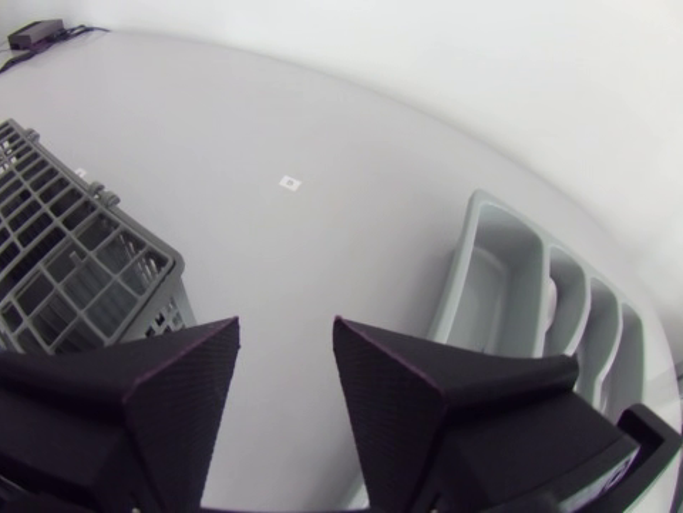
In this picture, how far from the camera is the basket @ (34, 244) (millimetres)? 92 millimeters
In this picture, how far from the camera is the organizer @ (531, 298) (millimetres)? 241 millimeters
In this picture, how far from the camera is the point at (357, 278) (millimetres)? 266 millimeters
